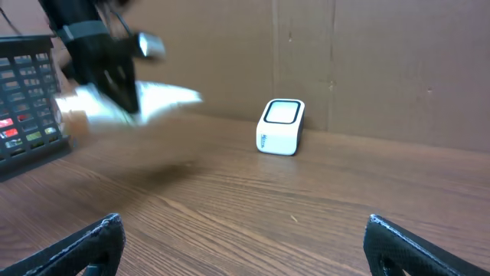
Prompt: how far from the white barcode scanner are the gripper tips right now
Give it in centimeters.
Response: 43.7 cm.

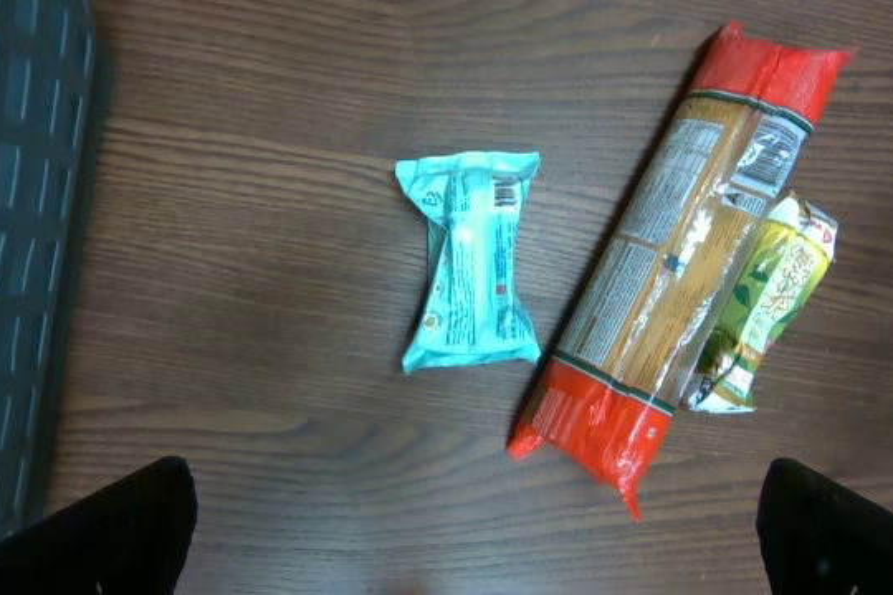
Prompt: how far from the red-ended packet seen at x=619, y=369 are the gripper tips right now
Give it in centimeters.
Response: 22.1 cm.

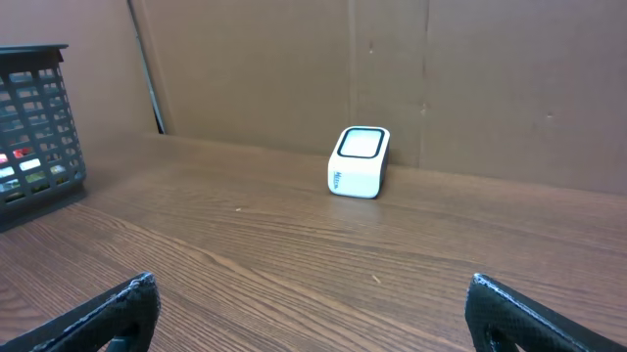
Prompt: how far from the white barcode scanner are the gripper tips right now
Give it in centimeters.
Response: 43.8 cm.

